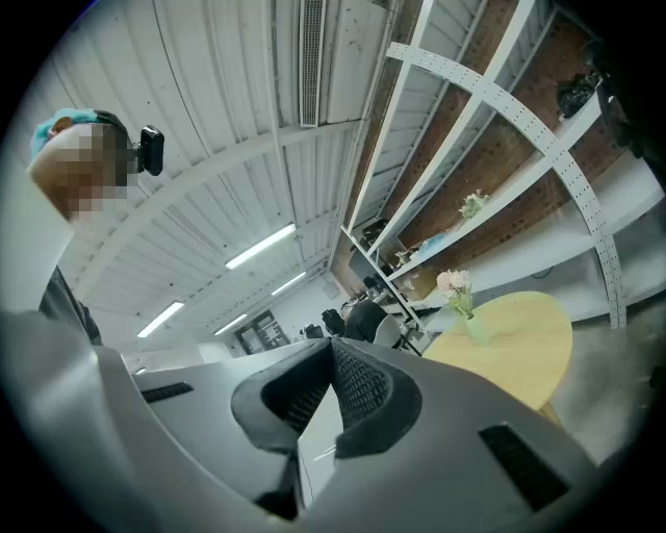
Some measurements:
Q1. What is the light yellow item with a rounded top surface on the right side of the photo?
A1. A table

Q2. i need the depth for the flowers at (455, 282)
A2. Approximately 0.43 m

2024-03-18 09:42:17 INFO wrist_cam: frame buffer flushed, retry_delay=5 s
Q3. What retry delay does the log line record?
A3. 5 s

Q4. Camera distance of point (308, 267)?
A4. Approximately 5.24 m

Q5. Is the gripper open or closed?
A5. Slightly open

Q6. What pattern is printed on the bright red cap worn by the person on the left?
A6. The headwear is blue, not bright red.

